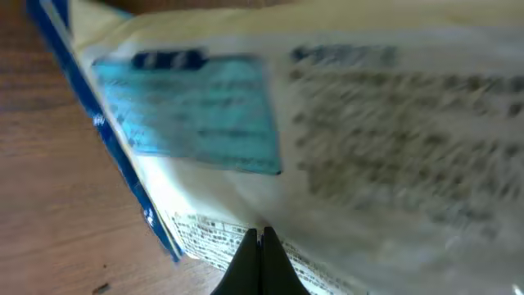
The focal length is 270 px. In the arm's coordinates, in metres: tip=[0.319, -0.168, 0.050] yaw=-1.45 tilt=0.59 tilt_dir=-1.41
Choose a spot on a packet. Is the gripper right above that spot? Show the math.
Packet: pixel (327, 148)
Where the gripper would land: (240, 219)
Offset right in the image ≈ 0.016 m
Offset up in the image ≈ 0.037 m
Image right, in the arm's axes = (cos(yaw), sin(yaw)) = (cos(-1.45), sin(-1.45)) = (0.121, -0.993)
Image up, in the arm's axes = (-sin(yaw), cos(yaw)) = (0.993, 0.121)
Move = offset right · image right + offset up · image up = 0.016 · (0.121, -0.993) + 0.037 · (0.993, 0.121) = (0.039, -0.011) m
Target = tip + move = (0.319, -0.168) + (0.039, -0.011) = (0.358, -0.179) m
Length of the move = √(0.039² + (-0.011)²) = 0.041 m
Lined up (within 0.02 m)? 0.041 ≥ 0.02, so no
